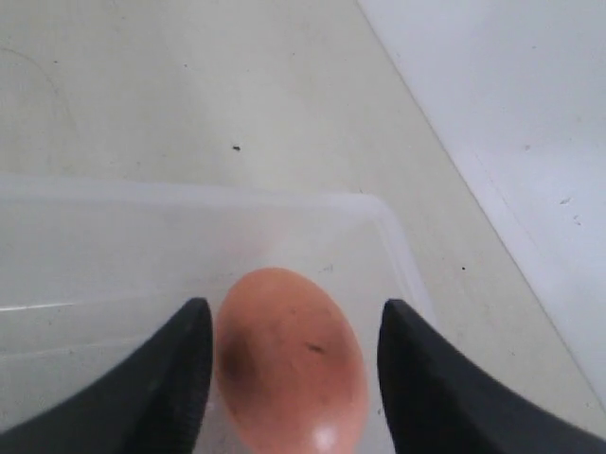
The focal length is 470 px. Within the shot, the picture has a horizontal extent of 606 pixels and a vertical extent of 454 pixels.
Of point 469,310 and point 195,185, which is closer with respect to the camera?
point 195,185

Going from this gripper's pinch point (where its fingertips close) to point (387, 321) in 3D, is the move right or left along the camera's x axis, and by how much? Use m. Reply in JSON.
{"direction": "right", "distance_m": 0.020}

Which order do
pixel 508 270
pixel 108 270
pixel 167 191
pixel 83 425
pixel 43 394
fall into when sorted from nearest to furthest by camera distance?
pixel 83 425 → pixel 43 394 → pixel 108 270 → pixel 167 191 → pixel 508 270

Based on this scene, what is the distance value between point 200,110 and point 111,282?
0.09 m

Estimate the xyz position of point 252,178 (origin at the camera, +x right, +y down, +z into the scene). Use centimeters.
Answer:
(-2.2, -1.3, 20.8)

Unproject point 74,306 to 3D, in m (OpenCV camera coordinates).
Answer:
(-0.069, 0.030, 0.143)

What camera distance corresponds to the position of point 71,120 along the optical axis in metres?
0.17

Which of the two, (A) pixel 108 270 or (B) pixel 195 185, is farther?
(B) pixel 195 185

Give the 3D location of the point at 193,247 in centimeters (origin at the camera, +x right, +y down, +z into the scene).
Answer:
(-4.1, 1.5, 17.5)

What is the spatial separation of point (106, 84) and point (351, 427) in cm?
15.8

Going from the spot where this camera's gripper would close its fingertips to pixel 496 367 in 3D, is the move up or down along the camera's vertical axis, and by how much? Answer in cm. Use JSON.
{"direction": "down", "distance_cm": 4.6}

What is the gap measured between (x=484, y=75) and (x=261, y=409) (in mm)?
247

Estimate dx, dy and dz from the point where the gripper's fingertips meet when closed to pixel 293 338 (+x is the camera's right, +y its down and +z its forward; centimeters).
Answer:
(-0.2, 0.2, 0.1)

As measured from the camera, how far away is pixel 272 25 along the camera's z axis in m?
0.28

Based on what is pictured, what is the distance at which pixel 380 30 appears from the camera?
13.31 inches

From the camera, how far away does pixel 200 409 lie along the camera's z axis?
0.304ft

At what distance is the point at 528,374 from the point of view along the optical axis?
0.792 ft

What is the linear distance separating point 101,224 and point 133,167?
2.8 cm

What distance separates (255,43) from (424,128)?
0.410 ft

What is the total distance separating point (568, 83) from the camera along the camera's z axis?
9.91 inches

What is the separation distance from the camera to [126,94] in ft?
0.64

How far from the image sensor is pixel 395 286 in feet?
0.73

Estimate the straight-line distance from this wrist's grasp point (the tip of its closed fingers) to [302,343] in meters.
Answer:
0.003

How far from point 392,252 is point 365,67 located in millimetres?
138

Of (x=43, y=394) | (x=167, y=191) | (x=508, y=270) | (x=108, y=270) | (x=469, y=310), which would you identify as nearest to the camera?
(x=43, y=394)

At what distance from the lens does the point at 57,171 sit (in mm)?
162

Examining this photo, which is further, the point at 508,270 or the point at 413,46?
the point at 413,46
